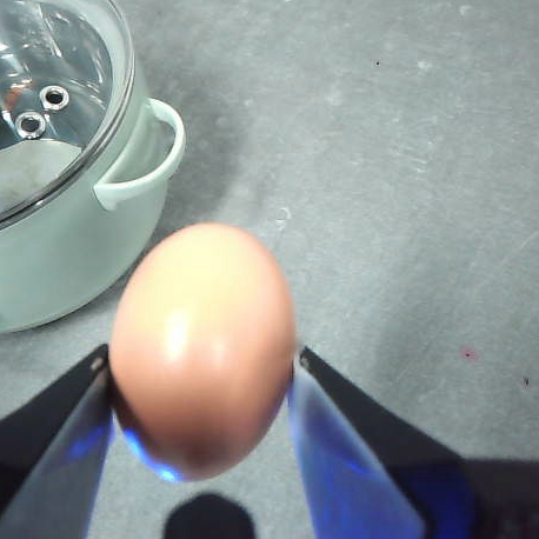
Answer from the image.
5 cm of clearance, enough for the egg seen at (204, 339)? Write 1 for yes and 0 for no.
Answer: 1
